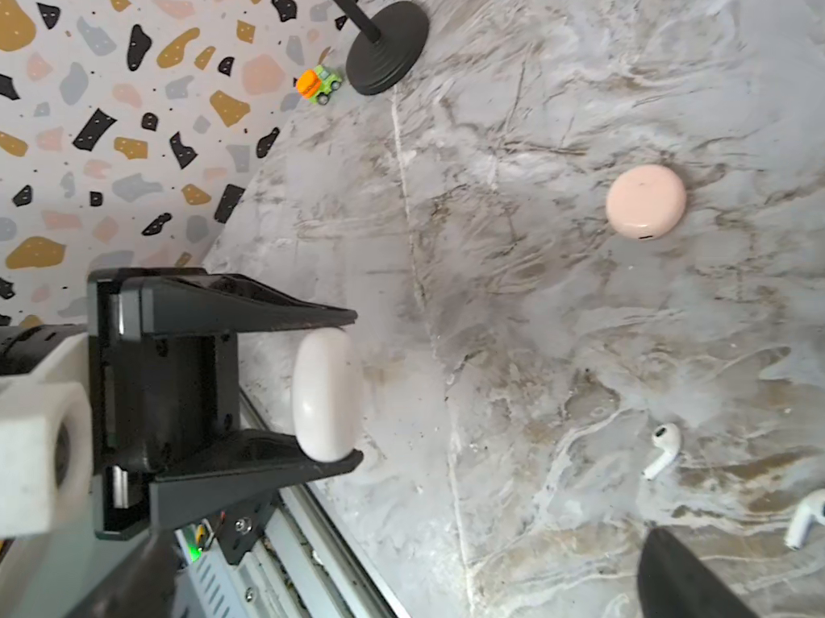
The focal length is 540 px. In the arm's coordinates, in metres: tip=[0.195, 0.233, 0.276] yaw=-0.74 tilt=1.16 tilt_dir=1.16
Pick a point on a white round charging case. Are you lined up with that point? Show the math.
White round charging case: at (328, 394)
Spot straight below the gripper: (713, 605)
Offset right in the picture ≈ -0.074 m
Offset up in the picture ≈ 0.059 m
Picture right, in the arm's axes = (cos(yaw), sin(yaw)) = (cos(-0.74), sin(-0.74)) = (0.738, -0.674)
Picture up, in the arm's axes = (-sin(yaw), cos(yaw)) = (0.674, 0.738)
Move = offset right * picture right + offset up * picture up = -0.074 * (0.738, -0.674) + 0.059 * (0.674, 0.738) = (-0.015, 0.093) m
Goal = tip + move = (0.195, 0.233) + (-0.015, 0.093) = (0.180, 0.326) m
Length of the move = sqrt((-0.015)^2 + 0.093^2) = 0.094 m
Lined up (within 0.02 m)? 0.094 >= 0.02, so no
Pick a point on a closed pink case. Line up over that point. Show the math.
Closed pink case: at (644, 201)
Spot straight below the gripper: (713, 605)
Offset right in the picture ≈ 0.025 m (as if seen from straight overhead; perspective puts the point's pixel left of the landing spot)
Offset up in the picture ≈ 0.211 m
Picture right, in the arm's axes = (cos(yaw), sin(yaw)) = (cos(-0.74), sin(-0.74)) = (0.738, -0.674)
Picture up, in the arm's axes = (-sin(yaw), cos(yaw)) = (0.674, 0.738)
Move = offset right * picture right + offset up * picture up = 0.025 * (0.738, -0.674) + 0.211 * (0.674, 0.738) = (0.161, 0.139) m
Goal = tip + move = (0.195, 0.233) + (0.161, 0.139) = (0.356, 0.372) m
Length of the move = sqrt(0.161^2 + 0.139^2) = 0.213 m
Already lined up (within 0.02 m)? 0.213 >= 0.02, so no
